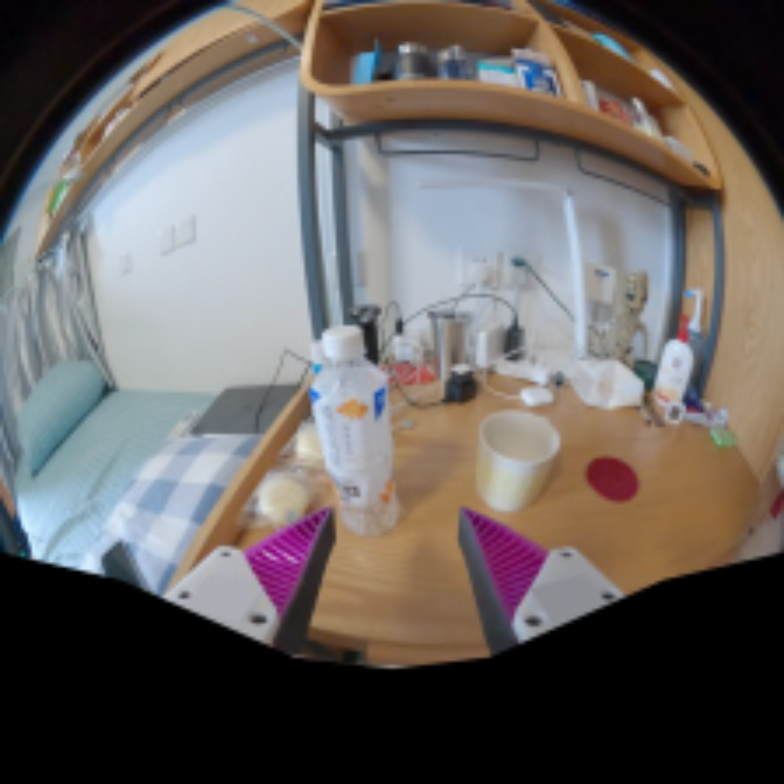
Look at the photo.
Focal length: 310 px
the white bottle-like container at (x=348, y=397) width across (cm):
5.5
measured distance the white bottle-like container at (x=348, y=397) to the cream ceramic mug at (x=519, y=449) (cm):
23.9
